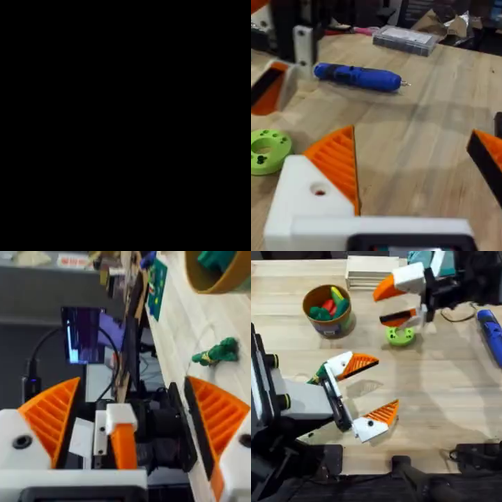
The distance between the lens and the surface at column 281, row 127 is 0.449 m.
The distance between the lens and the blue screwdriver located at column 358, row 77 is 0.576 m.
The distance between the lens and the lime-green holder located at column 262, row 151 is 0.390 m.
The distance between the lens and the surface at column 272, row 54 is 0.695 m.
The distance between the lens and the surface at column 482, row 136 is 0.164 m.
The distance between the lens and the surface at column 296, row 236 is 0.086 m.
Measured point to point, the lime-green holder located at column 262, row 151 and the surface at column 272, row 54 are 0.405 m apart.
In this image, the depth of the surface at column 492, row 166 is roughly 0.149 m.
